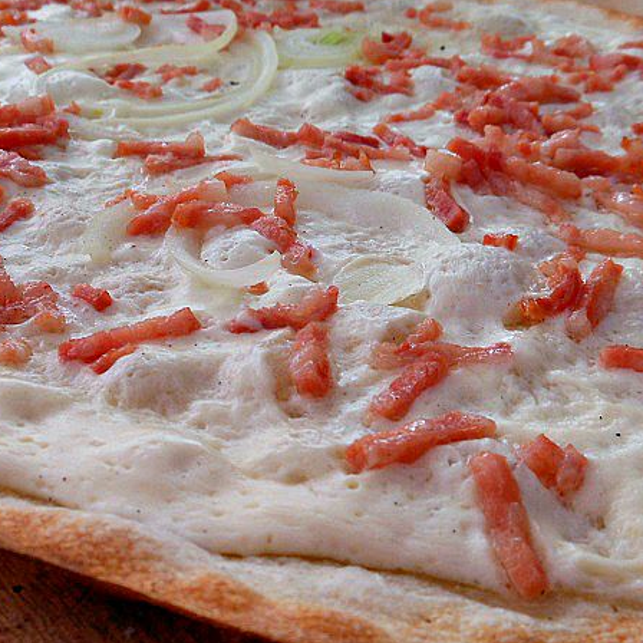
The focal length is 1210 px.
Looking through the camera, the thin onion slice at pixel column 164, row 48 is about 0.37 m away.
